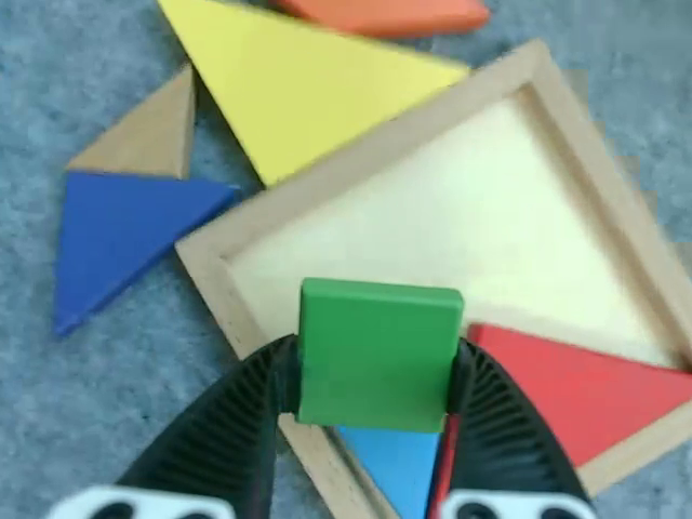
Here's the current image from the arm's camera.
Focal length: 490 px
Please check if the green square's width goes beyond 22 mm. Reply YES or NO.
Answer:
YES
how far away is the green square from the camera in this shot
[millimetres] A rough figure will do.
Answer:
110
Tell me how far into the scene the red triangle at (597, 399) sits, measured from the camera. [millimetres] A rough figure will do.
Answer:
138
